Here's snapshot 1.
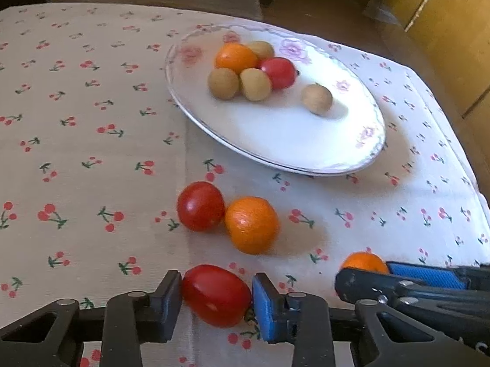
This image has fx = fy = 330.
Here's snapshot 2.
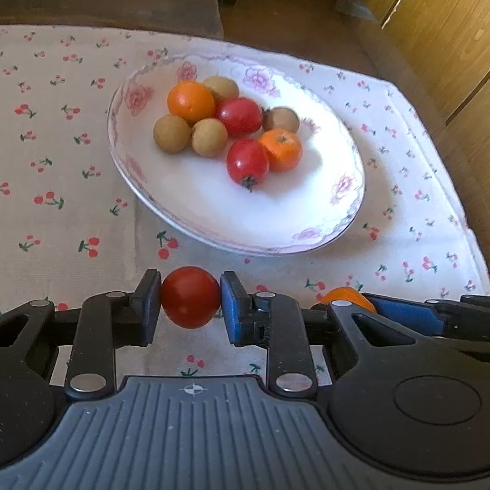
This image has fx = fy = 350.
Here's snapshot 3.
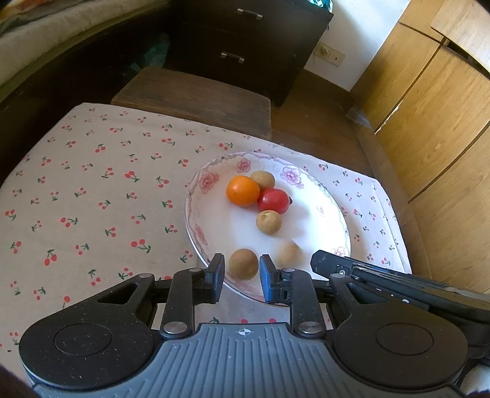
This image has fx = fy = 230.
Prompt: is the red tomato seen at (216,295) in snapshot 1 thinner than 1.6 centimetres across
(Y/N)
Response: N.

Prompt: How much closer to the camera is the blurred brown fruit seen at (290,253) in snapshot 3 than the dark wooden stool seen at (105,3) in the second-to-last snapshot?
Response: 11.9 centimetres.

